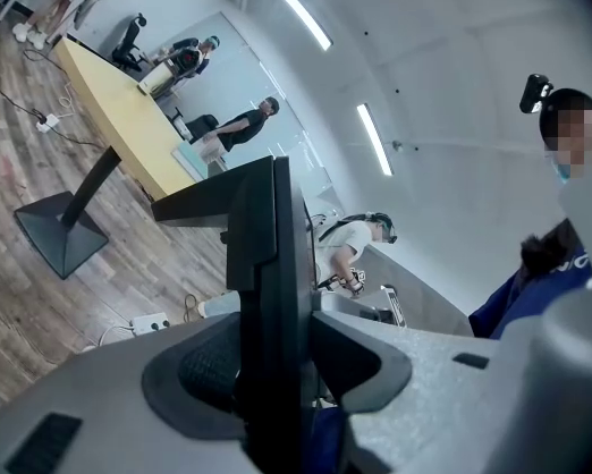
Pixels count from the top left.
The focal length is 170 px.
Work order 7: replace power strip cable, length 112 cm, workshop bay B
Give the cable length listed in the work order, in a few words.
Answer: 112 cm
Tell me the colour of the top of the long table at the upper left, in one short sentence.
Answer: The tabletop is yellow.
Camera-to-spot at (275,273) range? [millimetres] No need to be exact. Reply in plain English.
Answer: The depth is 94 millimetres.
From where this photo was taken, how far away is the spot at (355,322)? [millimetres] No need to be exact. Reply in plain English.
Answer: 92 millimetres, roughly.
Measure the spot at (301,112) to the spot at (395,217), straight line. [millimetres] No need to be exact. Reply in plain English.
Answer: The distance is about 2980 millimetres.
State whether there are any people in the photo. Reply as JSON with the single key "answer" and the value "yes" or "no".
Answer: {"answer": "yes"}
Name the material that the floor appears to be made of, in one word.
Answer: Wood
